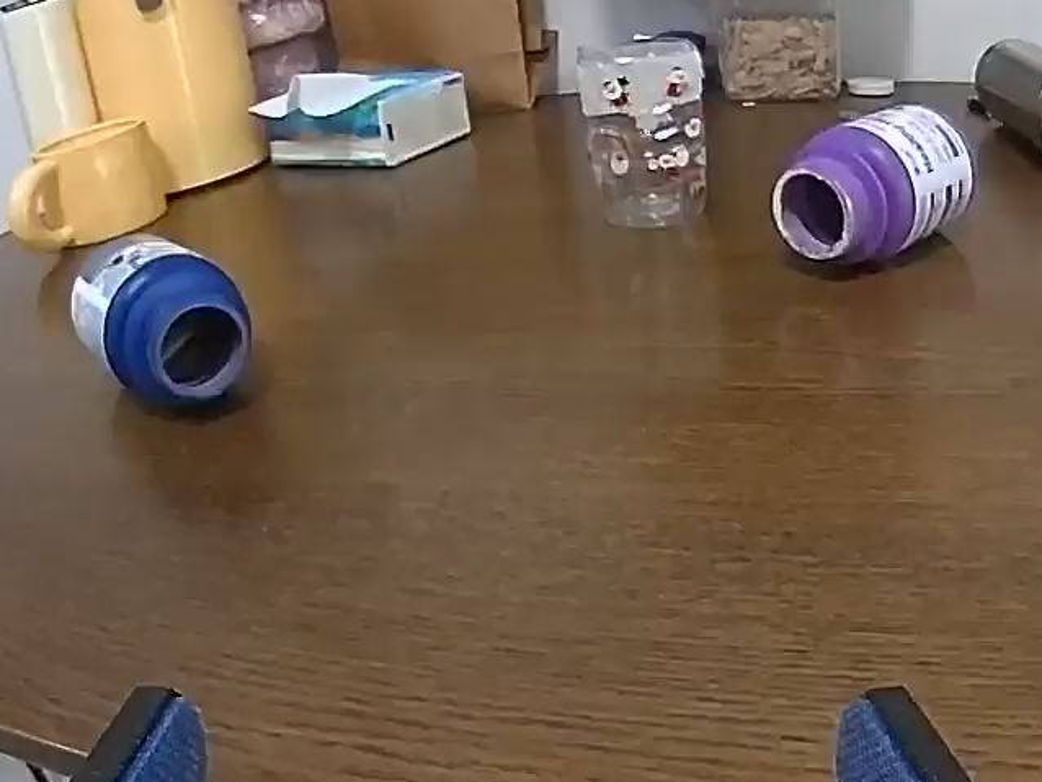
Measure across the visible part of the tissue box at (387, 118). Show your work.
Physical size ≈ 16.3 cm
Opposite edges: (263, 121), (469, 117)
Size in pixels = √((469 - 263)² + (121 - 117)²) = 206 px
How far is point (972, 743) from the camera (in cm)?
19.7
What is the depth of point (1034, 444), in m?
0.291
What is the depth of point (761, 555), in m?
0.268
